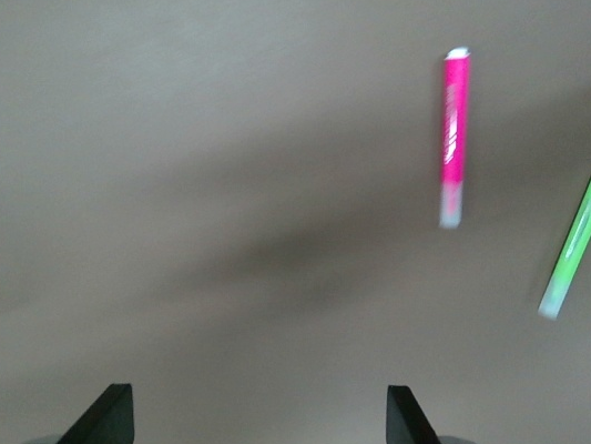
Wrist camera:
Self-check: in my camera frame, up or down to aim at the magenta-pink marker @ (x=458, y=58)?
up
How far forward until the jaws are level with the magenta-pink marker? Answer in cm. Digits only.
15.6
Exercise: find the lateral displacement from the fingertips to the magenta-pink marker. Answer in cm.
right: 13.1
